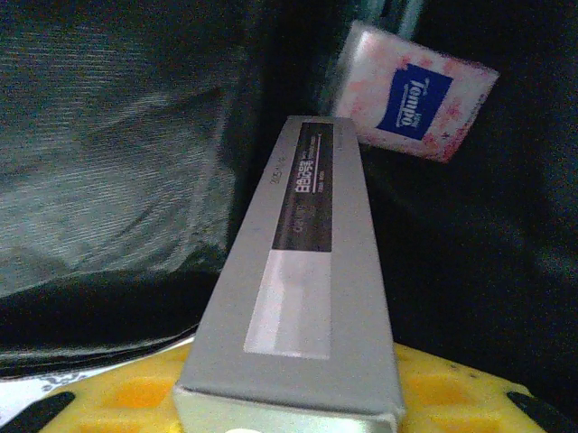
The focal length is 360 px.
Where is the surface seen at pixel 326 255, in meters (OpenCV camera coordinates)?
(0.008, 0.008, 0.080)

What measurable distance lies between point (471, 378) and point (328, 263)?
3.5cm

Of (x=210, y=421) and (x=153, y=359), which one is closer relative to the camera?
(x=210, y=421)

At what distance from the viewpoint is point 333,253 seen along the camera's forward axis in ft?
0.26

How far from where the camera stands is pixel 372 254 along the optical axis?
79mm

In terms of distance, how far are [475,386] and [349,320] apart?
0.089 feet

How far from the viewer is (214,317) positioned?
6.6cm

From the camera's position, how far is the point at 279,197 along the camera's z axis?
0.332 ft

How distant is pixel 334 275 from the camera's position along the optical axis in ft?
0.24

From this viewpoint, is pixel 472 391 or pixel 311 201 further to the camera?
pixel 311 201

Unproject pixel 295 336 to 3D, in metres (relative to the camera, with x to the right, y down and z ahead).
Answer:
(0.001, 0.020, 0.061)

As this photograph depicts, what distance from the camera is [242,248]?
0.271 ft

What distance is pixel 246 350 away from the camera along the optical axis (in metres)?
0.06

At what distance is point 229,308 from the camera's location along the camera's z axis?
67mm

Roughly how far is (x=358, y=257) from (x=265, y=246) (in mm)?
21

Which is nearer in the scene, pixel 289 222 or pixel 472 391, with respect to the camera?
pixel 472 391

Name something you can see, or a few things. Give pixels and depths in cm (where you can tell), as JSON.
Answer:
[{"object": "bag", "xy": [117, 135]}, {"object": "long grey box", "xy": [308, 271], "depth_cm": 7.6}]
